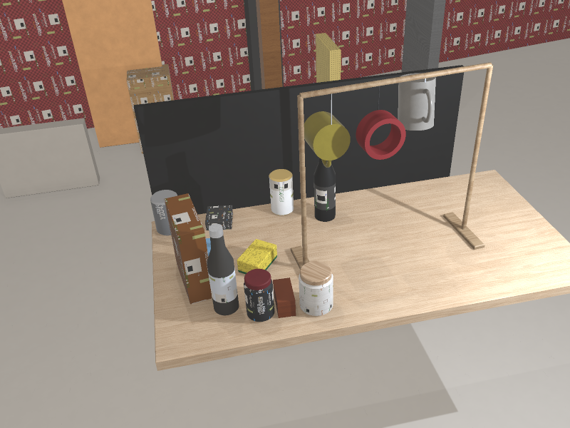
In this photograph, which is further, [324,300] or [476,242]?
[476,242]

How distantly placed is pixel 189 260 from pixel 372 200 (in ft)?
2.11

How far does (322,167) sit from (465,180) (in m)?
0.52

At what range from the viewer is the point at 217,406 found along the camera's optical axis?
89.08 inches

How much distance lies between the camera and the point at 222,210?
1.65m

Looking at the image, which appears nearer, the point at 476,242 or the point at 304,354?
the point at 476,242

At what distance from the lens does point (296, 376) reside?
2.37 m

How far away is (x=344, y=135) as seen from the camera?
4.219 ft

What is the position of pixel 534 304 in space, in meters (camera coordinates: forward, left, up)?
(2.647, -1.148, -0.414)

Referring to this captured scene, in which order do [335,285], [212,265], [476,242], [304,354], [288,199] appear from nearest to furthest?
[212,265], [335,285], [476,242], [288,199], [304,354]

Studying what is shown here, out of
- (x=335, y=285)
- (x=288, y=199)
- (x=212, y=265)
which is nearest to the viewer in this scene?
(x=212, y=265)

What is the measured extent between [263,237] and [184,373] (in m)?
1.08

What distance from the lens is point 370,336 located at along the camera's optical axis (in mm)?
2529

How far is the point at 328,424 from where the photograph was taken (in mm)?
2172

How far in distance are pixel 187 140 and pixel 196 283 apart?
26.65 inches

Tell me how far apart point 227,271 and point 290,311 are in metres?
0.18

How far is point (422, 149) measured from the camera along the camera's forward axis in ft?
6.87

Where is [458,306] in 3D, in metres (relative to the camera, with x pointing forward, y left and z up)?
(1.337, -0.403, -0.214)

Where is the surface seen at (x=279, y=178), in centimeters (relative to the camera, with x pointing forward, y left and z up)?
(160.3, 1.5, 9.8)

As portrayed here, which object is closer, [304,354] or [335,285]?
[335,285]

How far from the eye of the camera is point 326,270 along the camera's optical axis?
1293mm

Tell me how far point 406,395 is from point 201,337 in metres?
1.26

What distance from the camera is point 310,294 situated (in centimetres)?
128.8
